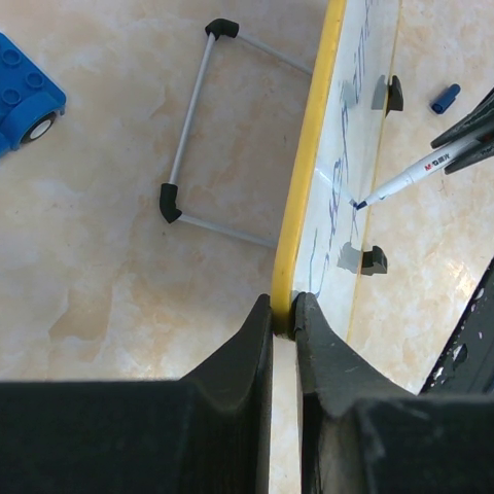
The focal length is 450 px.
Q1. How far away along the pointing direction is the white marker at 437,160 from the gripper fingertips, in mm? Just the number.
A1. 119

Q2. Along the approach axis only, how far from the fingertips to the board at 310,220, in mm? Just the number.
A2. 15

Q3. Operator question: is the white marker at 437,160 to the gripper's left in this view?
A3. No

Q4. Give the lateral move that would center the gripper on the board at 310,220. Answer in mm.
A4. right 7

